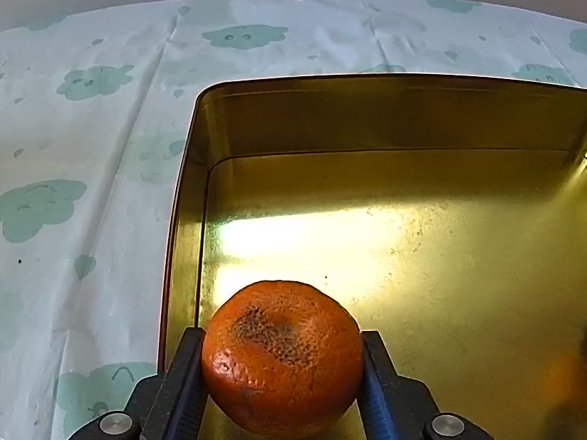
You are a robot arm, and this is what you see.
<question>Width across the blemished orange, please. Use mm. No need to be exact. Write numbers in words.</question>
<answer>Thirty-nine millimetres</answer>
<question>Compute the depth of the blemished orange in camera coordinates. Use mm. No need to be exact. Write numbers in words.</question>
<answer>Ninety-six millimetres</answer>
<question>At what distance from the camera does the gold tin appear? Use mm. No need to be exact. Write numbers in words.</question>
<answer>Two hundred millimetres</answer>
